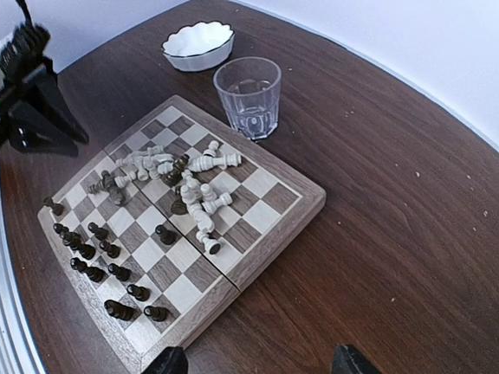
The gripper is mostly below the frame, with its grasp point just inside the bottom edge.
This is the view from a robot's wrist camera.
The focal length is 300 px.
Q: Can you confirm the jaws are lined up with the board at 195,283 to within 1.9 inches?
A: Nope.
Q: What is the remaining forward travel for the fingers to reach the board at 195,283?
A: Approx. 16.7 centimeters.
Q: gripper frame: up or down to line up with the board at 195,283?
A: Down.
